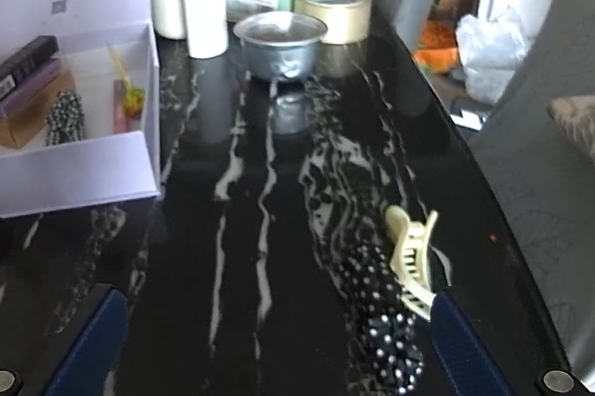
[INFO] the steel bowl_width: 7.7 cm
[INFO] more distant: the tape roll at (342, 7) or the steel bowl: The tape roll
